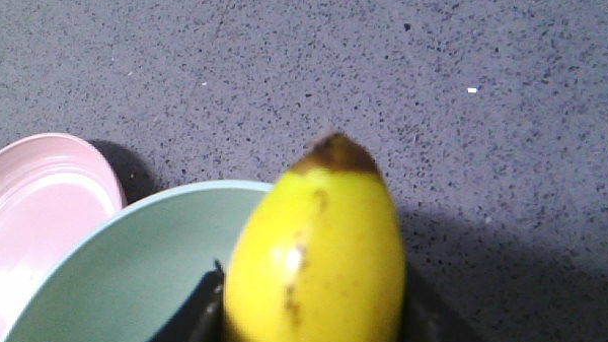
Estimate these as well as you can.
Query: Suppose the picture is rotated 270 degrees clockwise. Is the pink plate @ x=48, y=188 then in the bottom or top half?
Result: bottom
Query: If the pink plate @ x=48, y=188 were pushed to the right in the image, would it end up nearer the photo's centre?
Result: yes
